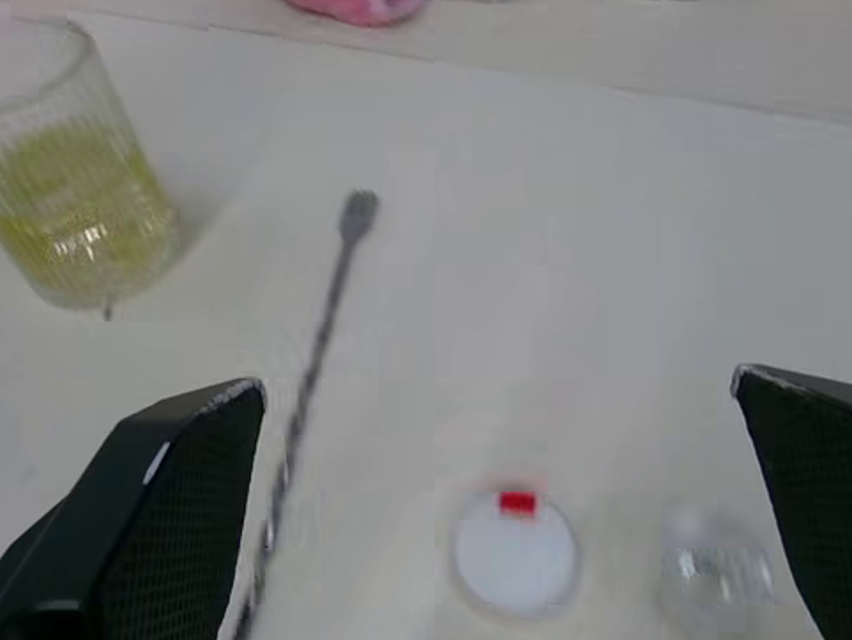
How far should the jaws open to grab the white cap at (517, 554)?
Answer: Approx. 1.5 in
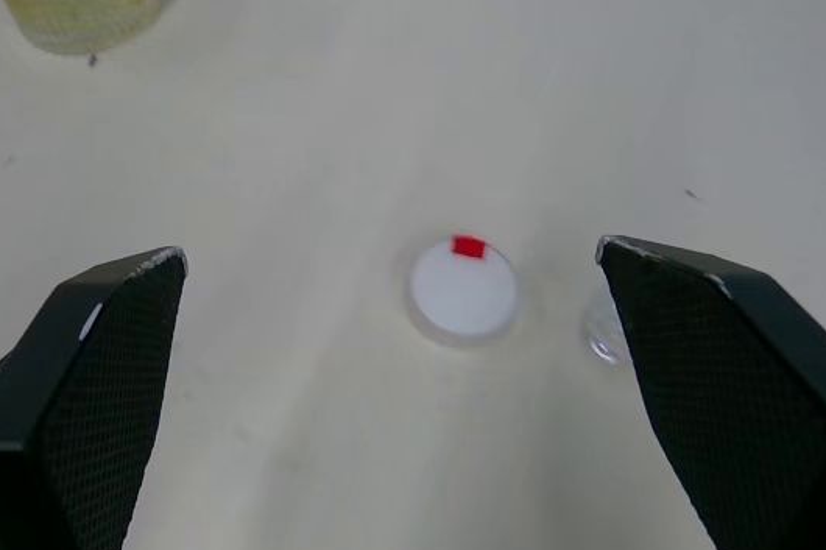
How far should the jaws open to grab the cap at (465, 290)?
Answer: Approx. 1.4 in
